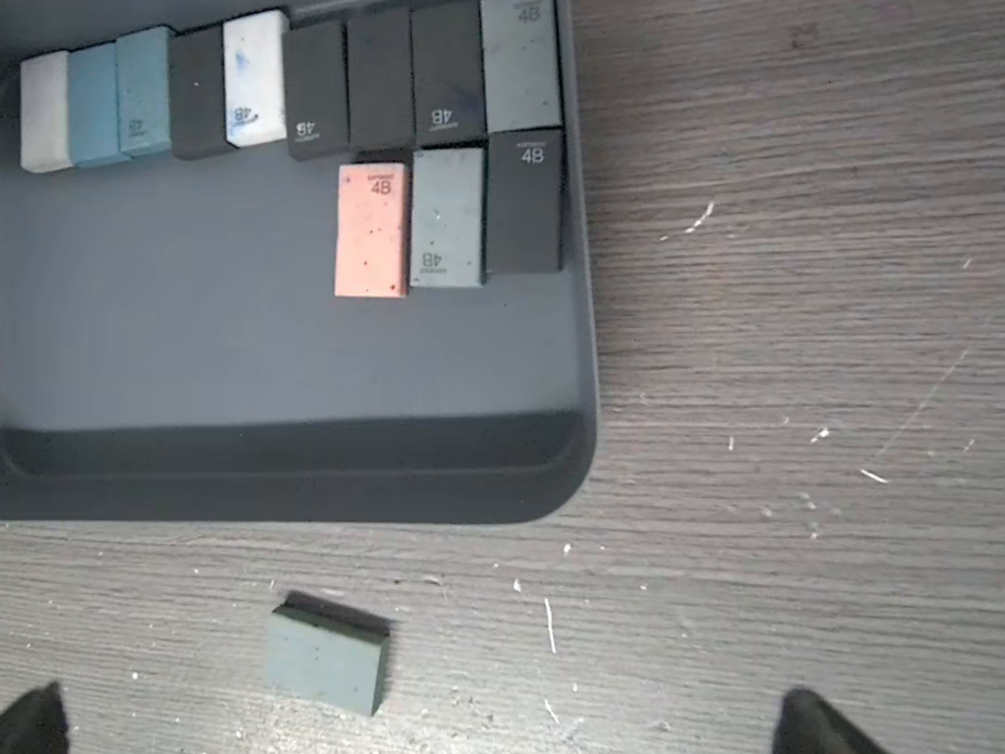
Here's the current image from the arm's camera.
<question>A caption banner slides in from one edge of the photo. From which edge, bottom or top, must it come to cover the grey eraser @ (320, 652) before the blue eraser @ (140, 49)?</question>
<answer>bottom</answer>
<question>Because of the blue eraser @ (140, 49), which side of the frame is the safe lane, right or left?</question>
<answer>right</answer>
<question>When handing tools across in bottom-to-top image order, which of the blue eraser @ (140, 49) or the grey eraser @ (320, 652) passes over first?</question>
<answer>the grey eraser</answer>
<question>A vertical line sweeps across the photo from right to left. Which does it reach last, the blue eraser @ (140, 49) or the grey eraser @ (320, 652)?</question>
<answer>the blue eraser</answer>
